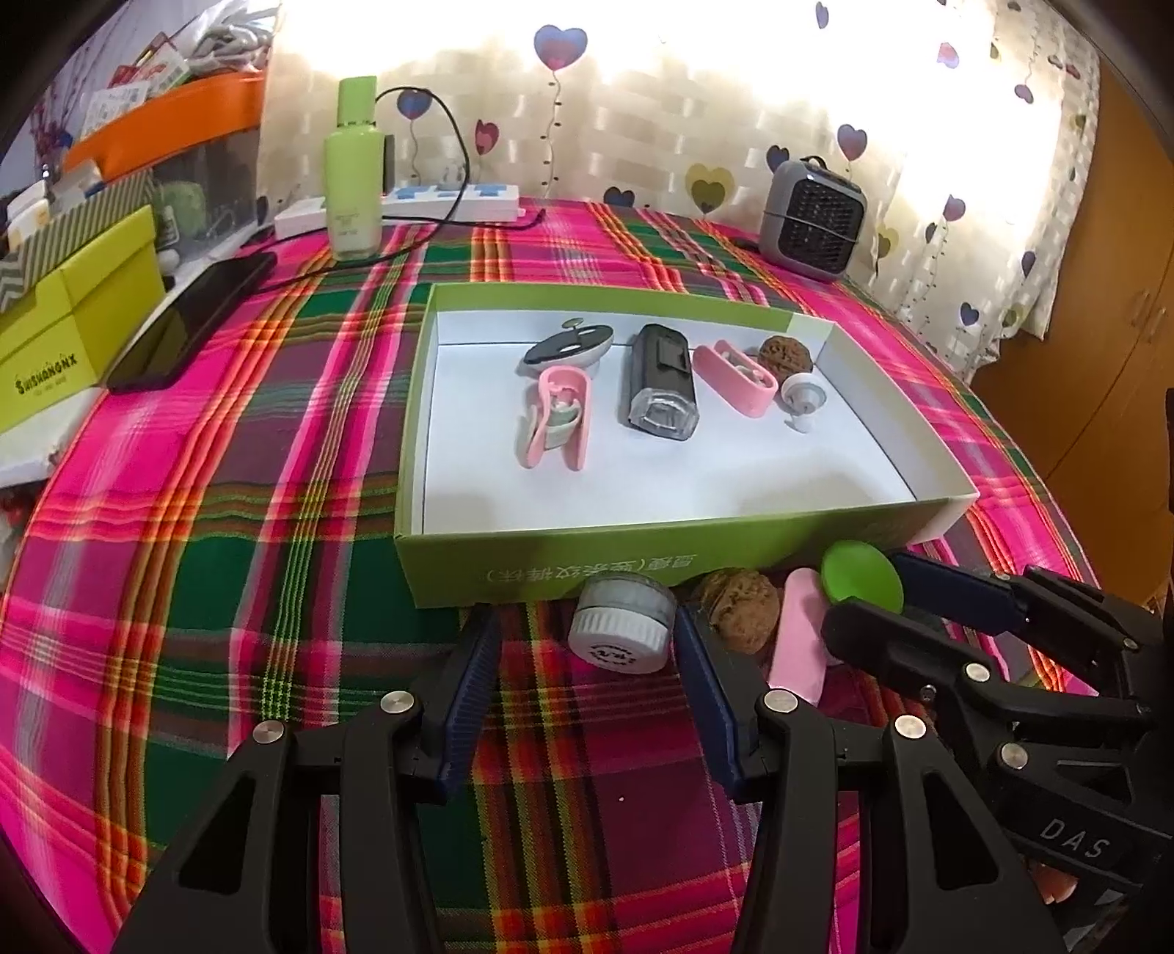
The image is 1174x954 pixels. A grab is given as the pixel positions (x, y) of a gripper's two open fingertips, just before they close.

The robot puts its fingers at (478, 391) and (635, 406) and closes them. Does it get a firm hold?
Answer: No

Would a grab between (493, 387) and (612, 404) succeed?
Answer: Yes

